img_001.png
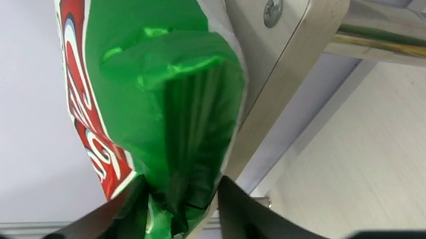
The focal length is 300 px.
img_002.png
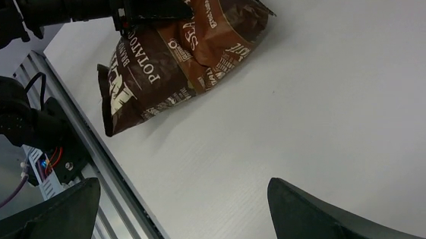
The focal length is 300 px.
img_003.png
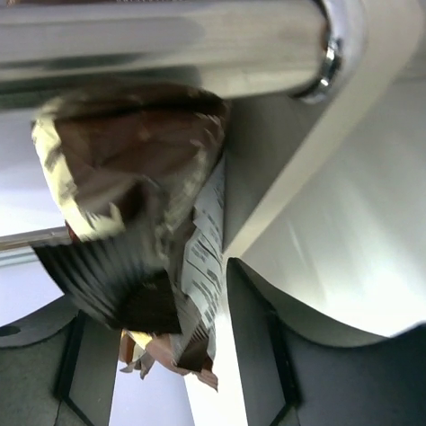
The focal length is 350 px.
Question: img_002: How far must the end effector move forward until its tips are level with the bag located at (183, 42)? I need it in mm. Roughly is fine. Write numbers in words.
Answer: Two hundred forty-eight millimetres.

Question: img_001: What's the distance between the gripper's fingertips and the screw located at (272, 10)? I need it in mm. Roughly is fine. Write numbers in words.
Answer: Eighty-seven millimetres.

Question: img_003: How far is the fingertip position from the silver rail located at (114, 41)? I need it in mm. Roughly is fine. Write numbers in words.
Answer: Ninety-five millimetres.

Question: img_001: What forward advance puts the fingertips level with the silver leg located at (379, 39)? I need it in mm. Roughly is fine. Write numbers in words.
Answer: Twenty-four millimetres.

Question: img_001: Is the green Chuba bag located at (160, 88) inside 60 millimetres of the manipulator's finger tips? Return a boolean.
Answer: False

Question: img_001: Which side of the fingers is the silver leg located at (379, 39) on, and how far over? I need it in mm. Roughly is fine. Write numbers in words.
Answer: Seventy-eight millimetres right.

